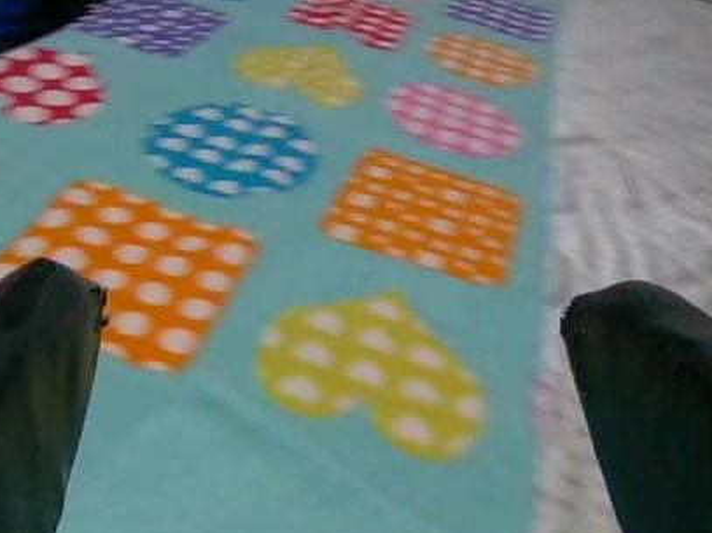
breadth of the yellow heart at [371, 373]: 0.13m.
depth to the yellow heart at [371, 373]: 0.40m.
